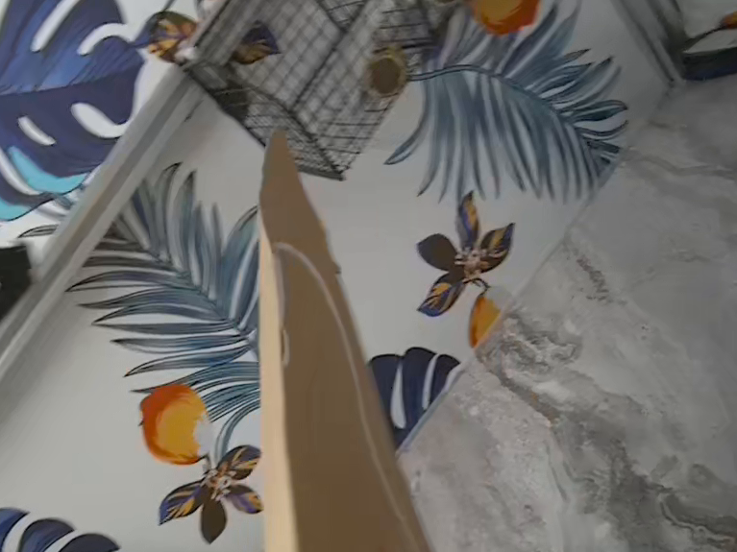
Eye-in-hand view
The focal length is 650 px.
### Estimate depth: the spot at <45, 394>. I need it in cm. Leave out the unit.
54.8

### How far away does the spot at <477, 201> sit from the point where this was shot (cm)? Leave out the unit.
73.3

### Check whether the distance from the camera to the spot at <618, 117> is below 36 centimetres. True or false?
false

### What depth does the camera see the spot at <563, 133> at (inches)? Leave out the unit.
30.0

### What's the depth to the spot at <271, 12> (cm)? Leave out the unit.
55.3

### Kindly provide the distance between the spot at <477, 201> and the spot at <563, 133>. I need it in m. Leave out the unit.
0.122

